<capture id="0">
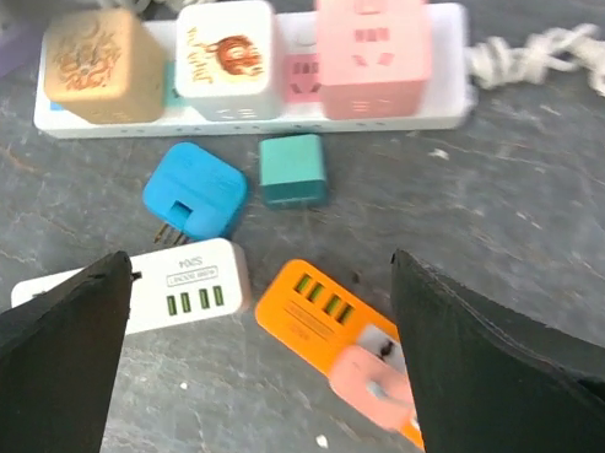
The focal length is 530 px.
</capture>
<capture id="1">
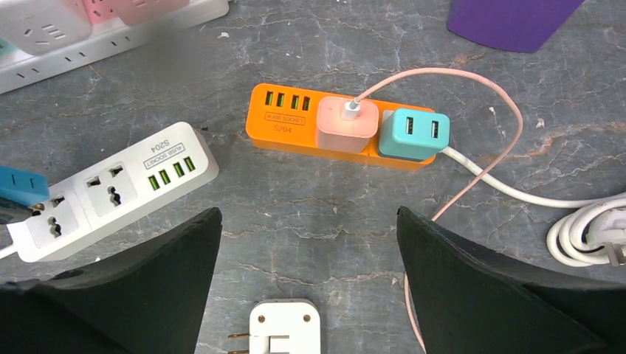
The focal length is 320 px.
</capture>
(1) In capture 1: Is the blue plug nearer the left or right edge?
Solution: Left.
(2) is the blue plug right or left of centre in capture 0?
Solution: Left.
